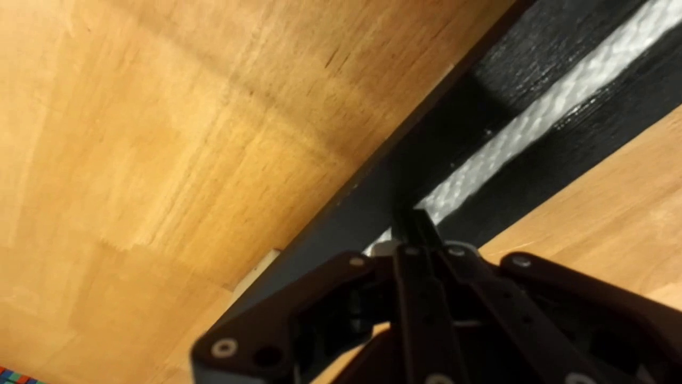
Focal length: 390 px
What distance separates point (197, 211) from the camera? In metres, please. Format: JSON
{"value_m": 0.27}
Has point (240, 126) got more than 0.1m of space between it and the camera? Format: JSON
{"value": true}
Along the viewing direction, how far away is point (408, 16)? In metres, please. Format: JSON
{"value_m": 0.18}
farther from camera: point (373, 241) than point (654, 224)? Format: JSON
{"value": false}
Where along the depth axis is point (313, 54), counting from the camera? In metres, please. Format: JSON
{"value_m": 0.20}
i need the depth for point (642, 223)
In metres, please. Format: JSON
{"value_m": 0.24}
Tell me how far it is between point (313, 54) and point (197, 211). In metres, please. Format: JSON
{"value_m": 0.14}
